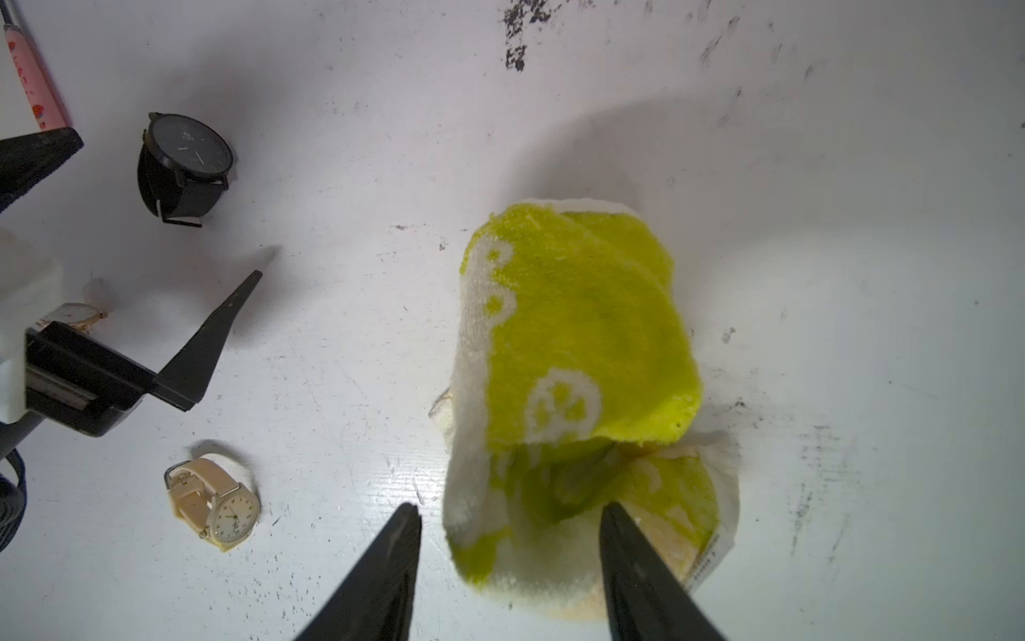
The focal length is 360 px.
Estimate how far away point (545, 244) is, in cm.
12.3
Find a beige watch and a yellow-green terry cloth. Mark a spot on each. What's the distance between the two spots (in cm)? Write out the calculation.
Beige watch: at (215, 503), depth: about 24.3 cm
Yellow-green terry cloth: at (564, 412), depth: about 9.8 cm
Gap in the image plane: about 23.4 cm
Depth gap = 24.3 - 9.8 = 14.5 cm
Distance = sqrt(gap in the image plane^2 + depth gap^2) = sqrt(23.4^2 + 14.5^2) = 27.5 cm
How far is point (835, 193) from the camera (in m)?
0.167
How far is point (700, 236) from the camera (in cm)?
18.2
